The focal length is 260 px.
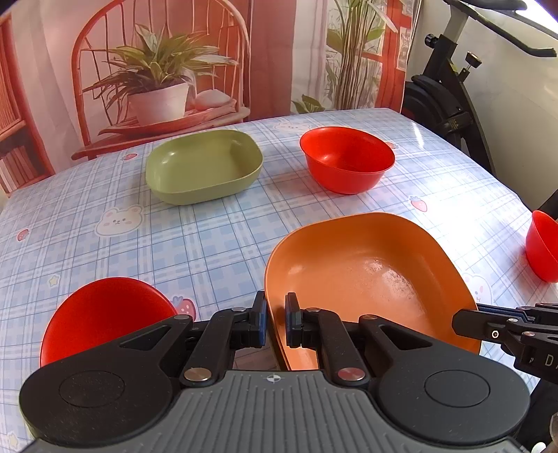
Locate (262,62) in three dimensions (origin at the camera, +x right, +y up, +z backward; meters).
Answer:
(-0.028, 0.419, -0.531)

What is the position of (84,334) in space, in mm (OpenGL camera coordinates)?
(-147, -76, -152)

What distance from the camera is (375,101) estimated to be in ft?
2.29

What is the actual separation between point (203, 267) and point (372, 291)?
0.493 feet

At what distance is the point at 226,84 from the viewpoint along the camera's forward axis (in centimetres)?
54.2

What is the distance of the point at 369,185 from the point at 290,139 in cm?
18.7

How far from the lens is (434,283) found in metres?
0.17

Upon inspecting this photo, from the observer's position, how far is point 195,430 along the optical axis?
40 millimetres

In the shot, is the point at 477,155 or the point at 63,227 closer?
the point at 63,227

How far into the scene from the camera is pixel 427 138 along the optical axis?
45.2 cm

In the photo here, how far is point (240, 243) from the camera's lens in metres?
0.26

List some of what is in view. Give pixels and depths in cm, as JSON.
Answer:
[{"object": "red bowl", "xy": [347, 159], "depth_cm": 35.0}, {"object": "table", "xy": [209, 237], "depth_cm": 26.2}, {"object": "exercise bike", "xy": [450, 87], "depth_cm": 60.4}, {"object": "green plate", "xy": [204, 166], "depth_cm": 35.1}, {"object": "shallow orange plate", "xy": [370, 275], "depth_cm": 19.1}]

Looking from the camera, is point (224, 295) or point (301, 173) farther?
point (301, 173)

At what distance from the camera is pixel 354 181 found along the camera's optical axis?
0.27 meters

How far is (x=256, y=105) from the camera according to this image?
61.8 cm

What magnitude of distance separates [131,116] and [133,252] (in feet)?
1.42

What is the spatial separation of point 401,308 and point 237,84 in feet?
1.96

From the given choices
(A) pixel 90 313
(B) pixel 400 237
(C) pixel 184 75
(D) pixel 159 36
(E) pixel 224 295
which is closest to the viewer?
(A) pixel 90 313
